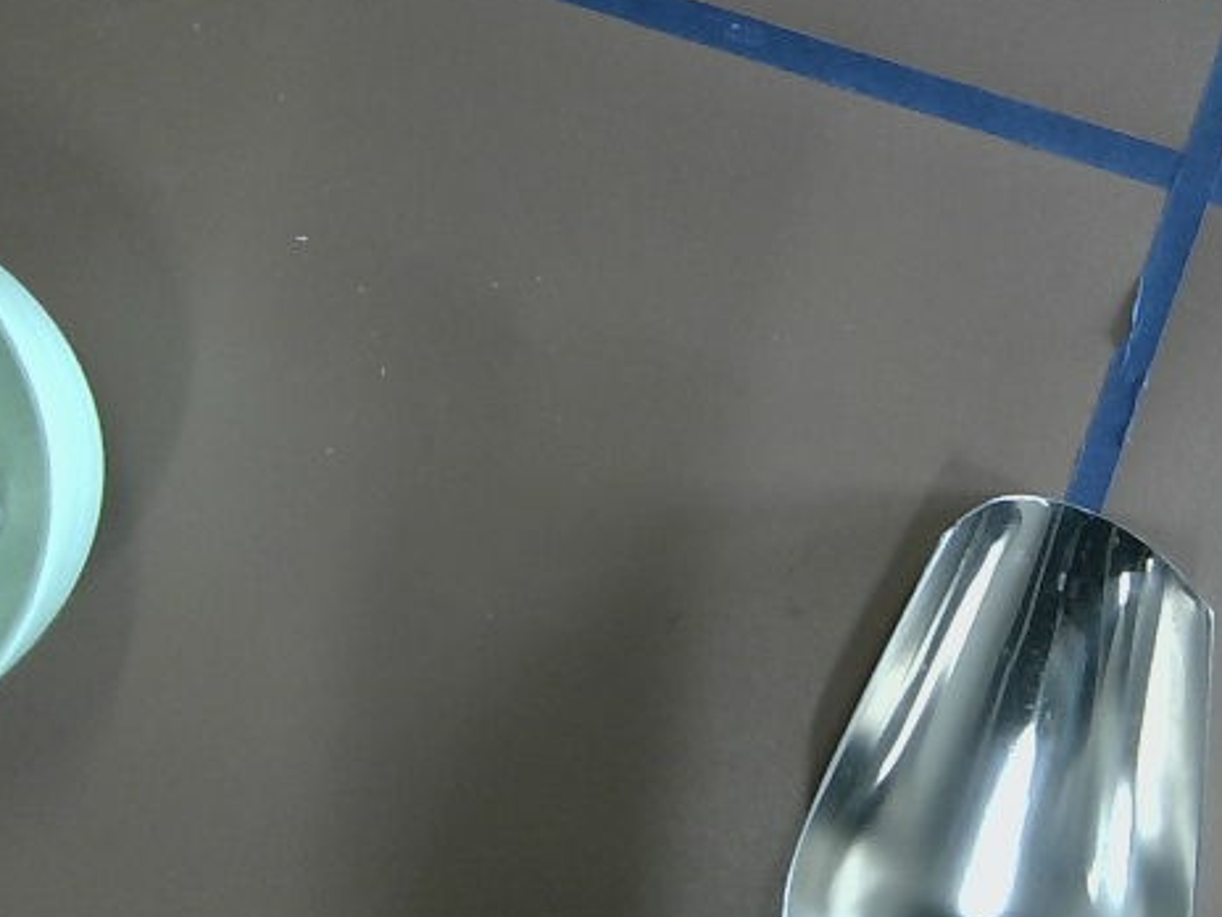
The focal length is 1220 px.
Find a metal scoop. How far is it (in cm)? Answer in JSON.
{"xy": [991, 886], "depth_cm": 30.3}
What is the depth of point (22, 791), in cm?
33.2
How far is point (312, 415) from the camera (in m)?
0.323
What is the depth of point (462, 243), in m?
0.318
